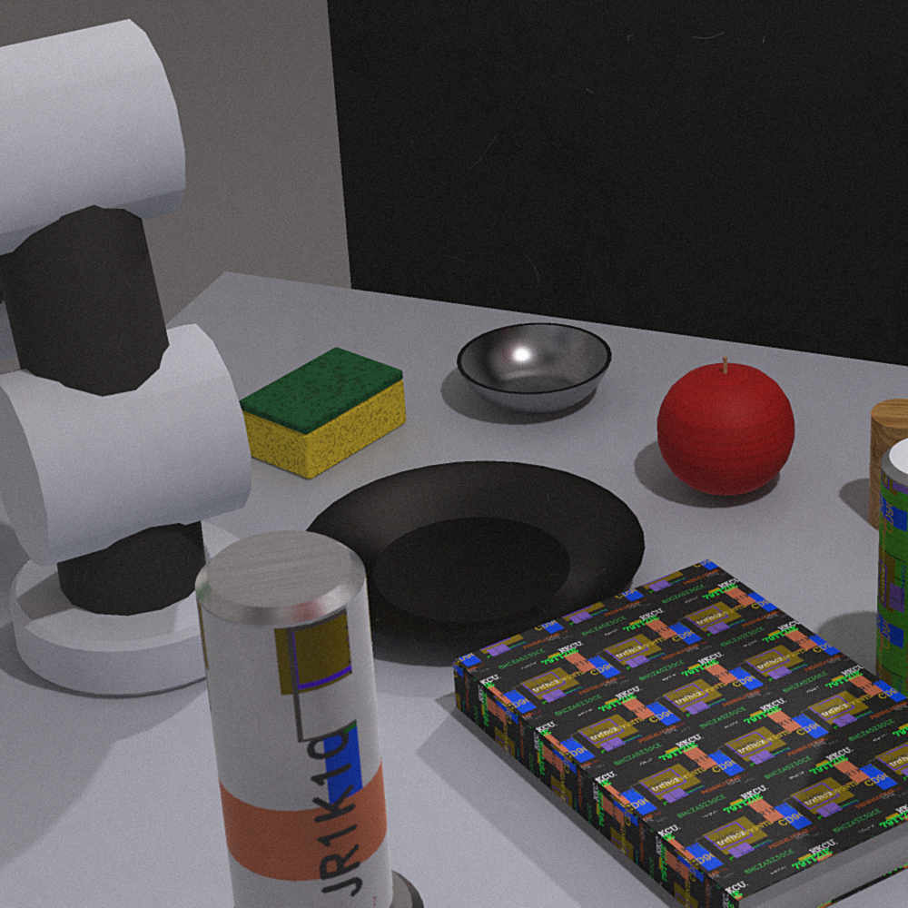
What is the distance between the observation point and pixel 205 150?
4.450m

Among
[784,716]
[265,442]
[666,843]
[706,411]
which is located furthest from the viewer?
[265,442]

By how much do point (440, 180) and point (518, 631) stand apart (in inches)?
26.57

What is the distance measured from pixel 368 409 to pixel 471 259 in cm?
43.9

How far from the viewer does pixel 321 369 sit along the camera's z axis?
5.404 feet

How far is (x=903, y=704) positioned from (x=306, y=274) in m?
2.753

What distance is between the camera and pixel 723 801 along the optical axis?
1254 mm

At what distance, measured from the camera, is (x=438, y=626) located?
1.435 m

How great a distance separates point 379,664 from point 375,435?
0.806 feet

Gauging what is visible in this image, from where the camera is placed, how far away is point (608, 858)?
1268 millimetres

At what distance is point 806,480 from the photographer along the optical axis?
156.9 centimetres

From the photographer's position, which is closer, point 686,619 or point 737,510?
point 686,619

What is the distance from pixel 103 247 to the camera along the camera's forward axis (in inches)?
53.21

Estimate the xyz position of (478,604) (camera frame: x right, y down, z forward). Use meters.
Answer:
(0.013, 0.083, 1.464)

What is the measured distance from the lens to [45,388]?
1361 mm

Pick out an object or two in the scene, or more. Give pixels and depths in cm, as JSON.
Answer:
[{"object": "plate", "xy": [483, 548], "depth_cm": 151.4}, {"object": "sponge", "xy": [323, 411], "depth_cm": 159.8}]

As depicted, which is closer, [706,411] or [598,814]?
[598,814]

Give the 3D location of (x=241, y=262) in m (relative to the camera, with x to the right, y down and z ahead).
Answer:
(-0.327, -0.293, 4.052)
